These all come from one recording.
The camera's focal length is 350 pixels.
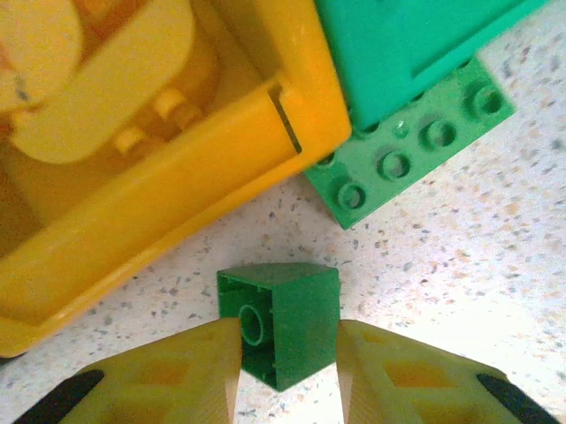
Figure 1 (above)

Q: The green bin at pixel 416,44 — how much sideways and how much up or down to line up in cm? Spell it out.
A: Right: three centimetres, then up: seven centimetres
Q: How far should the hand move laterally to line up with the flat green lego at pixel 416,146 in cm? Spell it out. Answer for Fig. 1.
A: Right: four centimetres
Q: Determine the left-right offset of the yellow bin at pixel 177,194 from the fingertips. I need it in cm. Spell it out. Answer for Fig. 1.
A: Left: three centimetres
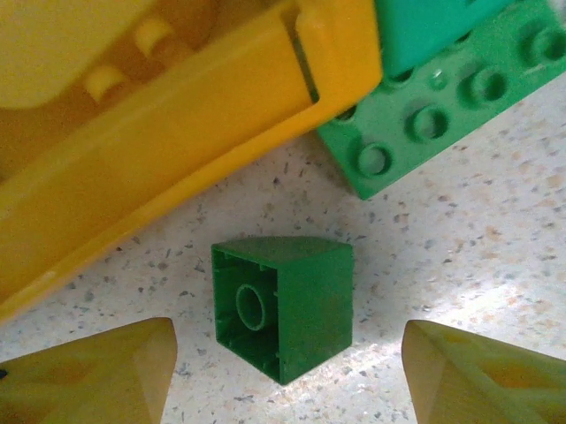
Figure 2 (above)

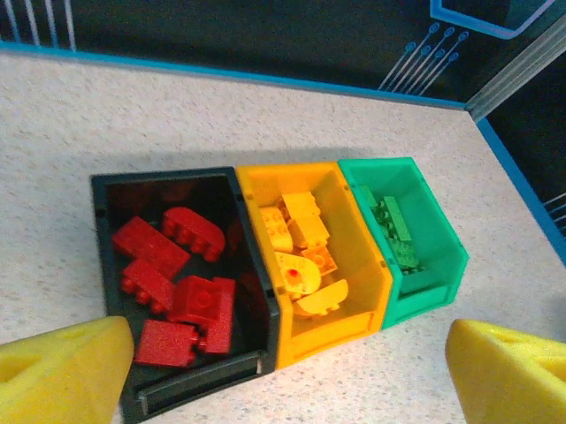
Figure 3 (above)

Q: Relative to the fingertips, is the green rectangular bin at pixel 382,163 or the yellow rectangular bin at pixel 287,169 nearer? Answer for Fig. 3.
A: The yellow rectangular bin
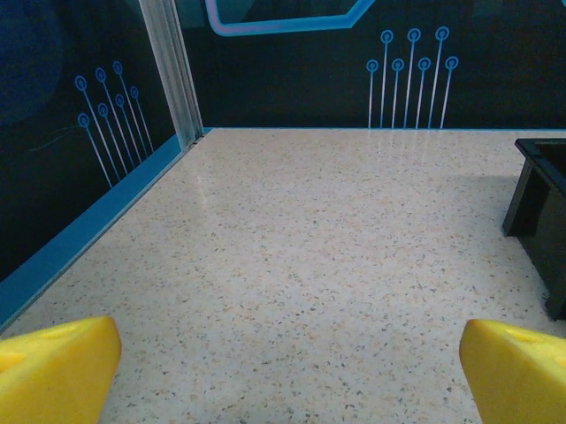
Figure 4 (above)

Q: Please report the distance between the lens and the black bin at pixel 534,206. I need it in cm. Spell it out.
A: Twenty-seven centimetres
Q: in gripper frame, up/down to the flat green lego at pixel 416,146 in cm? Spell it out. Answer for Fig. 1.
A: Up: four centimetres
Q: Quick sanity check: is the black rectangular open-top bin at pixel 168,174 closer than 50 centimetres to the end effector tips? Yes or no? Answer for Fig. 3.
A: Yes
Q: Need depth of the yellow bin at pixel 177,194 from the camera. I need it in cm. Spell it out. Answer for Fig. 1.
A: Nine centimetres
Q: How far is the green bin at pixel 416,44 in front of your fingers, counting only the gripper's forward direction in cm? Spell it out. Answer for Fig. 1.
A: Two centimetres
